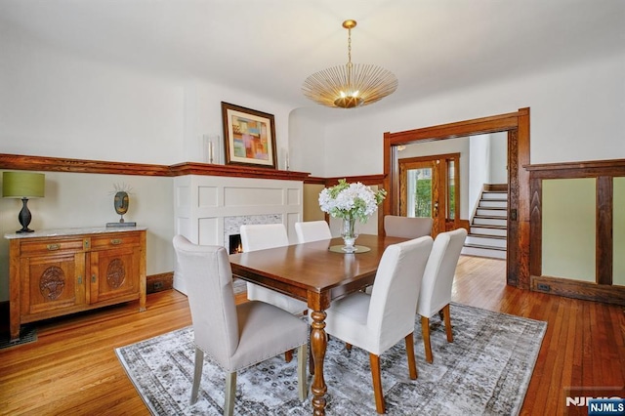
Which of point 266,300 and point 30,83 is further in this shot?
point 30,83

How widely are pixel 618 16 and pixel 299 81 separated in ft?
9.71

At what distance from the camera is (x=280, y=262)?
1.93 m

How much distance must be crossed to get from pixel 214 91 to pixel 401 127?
2.86m

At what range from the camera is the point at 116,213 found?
11.0 ft

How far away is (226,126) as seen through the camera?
3.89 meters

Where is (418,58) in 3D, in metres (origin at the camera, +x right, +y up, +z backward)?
(1.12, 1.58, -3.14)

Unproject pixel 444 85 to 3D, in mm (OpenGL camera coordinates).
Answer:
(1717, 1590, -3854)

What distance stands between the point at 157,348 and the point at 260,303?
103cm

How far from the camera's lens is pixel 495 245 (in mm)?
5918

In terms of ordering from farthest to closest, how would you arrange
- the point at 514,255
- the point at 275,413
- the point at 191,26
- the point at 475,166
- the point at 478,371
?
the point at 475,166 → the point at 514,255 → the point at 191,26 → the point at 478,371 → the point at 275,413

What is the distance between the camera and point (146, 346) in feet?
7.48

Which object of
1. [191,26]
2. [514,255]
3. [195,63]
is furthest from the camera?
[514,255]

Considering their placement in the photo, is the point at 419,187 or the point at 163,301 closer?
the point at 163,301

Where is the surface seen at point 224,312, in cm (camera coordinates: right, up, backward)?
(-41, -48, -137)

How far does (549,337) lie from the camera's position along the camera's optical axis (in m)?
2.45

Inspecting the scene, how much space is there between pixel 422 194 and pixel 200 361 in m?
6.80

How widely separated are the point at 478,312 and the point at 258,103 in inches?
148

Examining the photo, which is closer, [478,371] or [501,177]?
[478,371]

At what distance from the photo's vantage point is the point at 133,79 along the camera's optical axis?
3.47 metres

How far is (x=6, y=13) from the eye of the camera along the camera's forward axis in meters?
2.38

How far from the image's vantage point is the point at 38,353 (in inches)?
86.4

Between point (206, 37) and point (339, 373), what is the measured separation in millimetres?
2988
